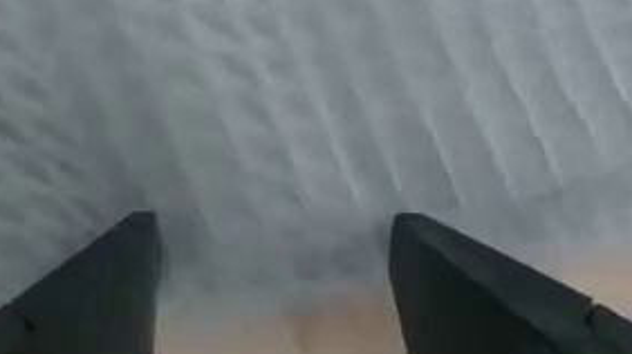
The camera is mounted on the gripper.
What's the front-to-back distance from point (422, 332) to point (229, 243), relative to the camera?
It's 0.9 inches deeper.
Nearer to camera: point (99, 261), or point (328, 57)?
Point (99, 261) is in front.
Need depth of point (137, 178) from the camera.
4.5 inches from the camera.
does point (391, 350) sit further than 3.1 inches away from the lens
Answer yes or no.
Yes
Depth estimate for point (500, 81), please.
Depth: 5.1 inches.
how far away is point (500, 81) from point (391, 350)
I'd say 2.0 inches.
